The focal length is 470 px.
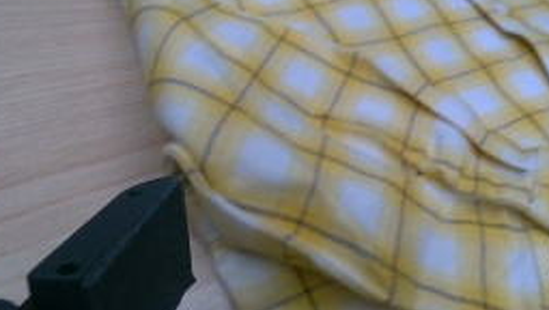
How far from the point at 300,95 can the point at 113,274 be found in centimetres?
11.3

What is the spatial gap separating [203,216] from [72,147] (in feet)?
0.180

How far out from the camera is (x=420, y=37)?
0.685 ft

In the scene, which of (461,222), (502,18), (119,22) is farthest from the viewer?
(502,18)

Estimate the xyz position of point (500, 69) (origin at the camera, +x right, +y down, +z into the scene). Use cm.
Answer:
(10.2, -3.9, 20.3)

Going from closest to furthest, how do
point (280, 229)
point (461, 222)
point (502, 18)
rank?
point (280, 229) < point (461, 222) < point (502, 18)

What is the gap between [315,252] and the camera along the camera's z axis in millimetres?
120

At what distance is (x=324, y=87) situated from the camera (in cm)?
17.7

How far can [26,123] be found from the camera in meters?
0.162

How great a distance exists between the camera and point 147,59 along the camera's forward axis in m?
0.152

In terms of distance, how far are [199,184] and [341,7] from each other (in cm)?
12.6

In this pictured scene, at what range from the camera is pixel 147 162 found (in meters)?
0.158

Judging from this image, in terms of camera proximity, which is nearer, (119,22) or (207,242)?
(207,242)

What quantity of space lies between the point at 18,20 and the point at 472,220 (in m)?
0.182

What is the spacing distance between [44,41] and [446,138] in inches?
6.03

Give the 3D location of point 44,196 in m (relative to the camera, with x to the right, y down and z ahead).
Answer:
(-0.069, 0.013, 0.147)

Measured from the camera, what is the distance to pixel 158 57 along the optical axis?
0.148 m

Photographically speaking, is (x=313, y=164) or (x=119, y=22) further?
(x=119, y=22)

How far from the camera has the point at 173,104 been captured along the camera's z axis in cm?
13.4

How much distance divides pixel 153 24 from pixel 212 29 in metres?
0.021

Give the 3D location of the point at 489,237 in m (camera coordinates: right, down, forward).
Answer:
(0.067, 0.026, 0.139)

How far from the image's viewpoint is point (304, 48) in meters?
0.187
